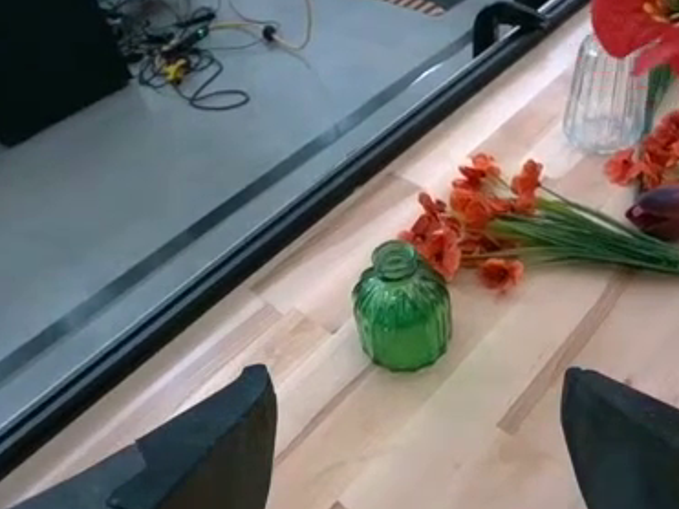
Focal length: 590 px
the surface at column 511, row 390 or the surface at column 535, row 28 farther away - The surface at column 535, row 28.
camera proximity the surface at column 432, row 464 vs the surface at column 147, row 35 - The surface at column 432, row 464.
the surface at column 28, row 114 camera range - 2498 millimeters.
